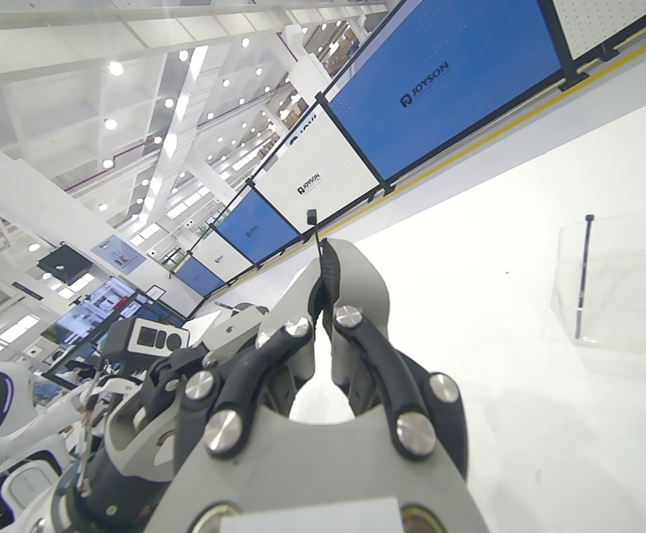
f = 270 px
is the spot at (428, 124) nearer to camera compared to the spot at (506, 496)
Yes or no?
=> No
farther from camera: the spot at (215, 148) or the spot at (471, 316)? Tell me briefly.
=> The spot at (215, 148) lies farther out.
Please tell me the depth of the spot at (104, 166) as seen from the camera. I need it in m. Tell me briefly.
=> Its depth is about 5.72 metres.
